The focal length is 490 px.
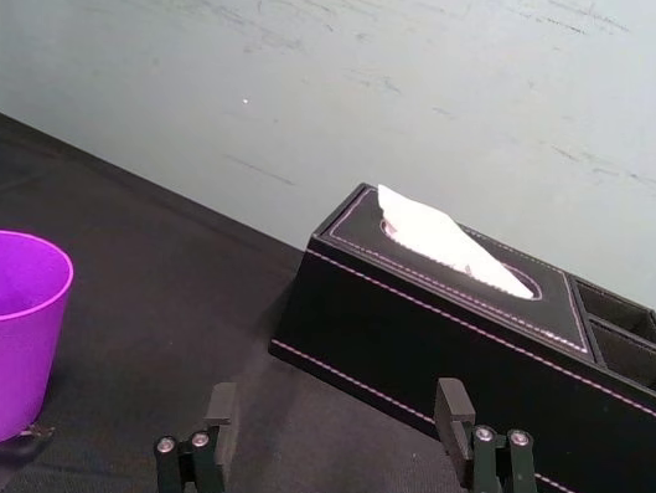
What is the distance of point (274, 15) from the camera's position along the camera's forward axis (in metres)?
0.64

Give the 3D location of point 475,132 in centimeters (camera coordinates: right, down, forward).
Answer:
(18.6, -14.4, 62.4)

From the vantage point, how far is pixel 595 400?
272 mm

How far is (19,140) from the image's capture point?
0.46 meters

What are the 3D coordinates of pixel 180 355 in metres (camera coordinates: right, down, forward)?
(-0.092, 0.068, 0.302)

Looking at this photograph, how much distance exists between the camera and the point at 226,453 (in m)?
0.15

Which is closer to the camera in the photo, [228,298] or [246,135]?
[228,298]

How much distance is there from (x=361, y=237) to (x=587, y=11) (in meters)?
0.44

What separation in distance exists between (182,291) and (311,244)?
0.12 metres

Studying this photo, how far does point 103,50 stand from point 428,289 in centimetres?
69.2

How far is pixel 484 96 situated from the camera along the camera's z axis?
1.988 feet

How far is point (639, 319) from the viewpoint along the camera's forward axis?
14.36 inches

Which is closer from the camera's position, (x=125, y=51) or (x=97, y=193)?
(x=97, y=193)

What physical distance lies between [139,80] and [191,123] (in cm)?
10.7

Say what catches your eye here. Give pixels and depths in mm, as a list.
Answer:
- black tissue box (464, 339): 283 mm

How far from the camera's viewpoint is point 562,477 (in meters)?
0.30

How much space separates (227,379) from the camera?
29.9 centimetres

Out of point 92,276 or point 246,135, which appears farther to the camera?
point 246,135
